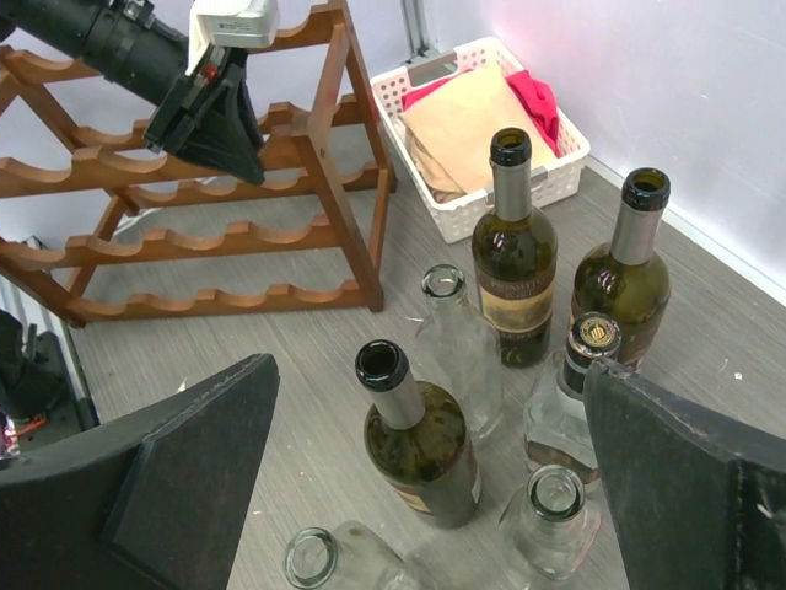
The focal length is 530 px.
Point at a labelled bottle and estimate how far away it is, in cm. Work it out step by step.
Pixel: (415, 430)
Edge pixels: (365, 446), (465, 421)
Size in pixels = √((465 - 365)² + (446 - 421)²) = 103 px
Physical size ≈ 7.2 cm
Depth = focal length × physical size / size in pixels = 530 × 7.2 / 103 = 37.0 cm
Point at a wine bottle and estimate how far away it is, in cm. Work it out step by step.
Pixel: (513, 234)
Edge pixels: (472, 247), (556, 247)
Size in pixels = 556 - 472 = 84 px
Physical size ≈ 7.1 cm
Depth = focal length × physical size / size in pixels = 530 × 7.1 / 84 = 44.8 cm
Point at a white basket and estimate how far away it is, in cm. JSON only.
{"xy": [556, 177], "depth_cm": 66.7}
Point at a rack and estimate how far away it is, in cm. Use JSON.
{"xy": [105, 171], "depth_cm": 48.1}
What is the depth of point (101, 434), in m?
0.089
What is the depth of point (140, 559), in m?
0.082
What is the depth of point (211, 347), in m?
0.664
